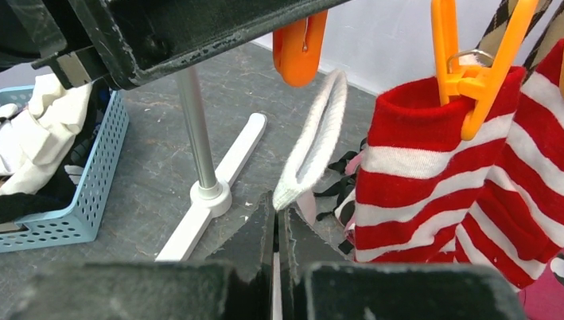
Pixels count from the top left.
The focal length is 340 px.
<question>Distance from camera to the spot at x=344, y=177: does it exceed 100 centimetres? Return a boolean.</question>
<answer>False</answer>
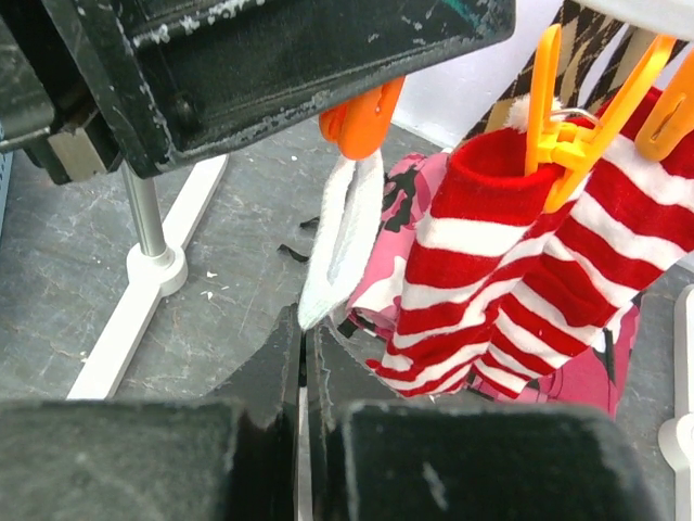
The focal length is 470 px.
<question>Distance from camera to the spot at x=463, y=79: does it exceed 40 centimetres? Return a boolean.</question>
<answer>True</answer>
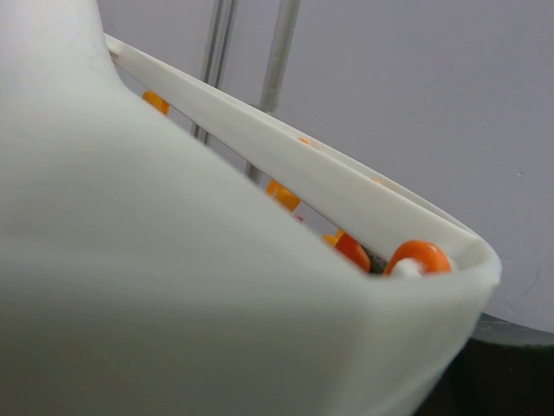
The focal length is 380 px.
<question>Distance from camera to the spot at x=515, y=306: does it exceed 30 centimetres? Return a boolean.</question>
<answer>True</answer>
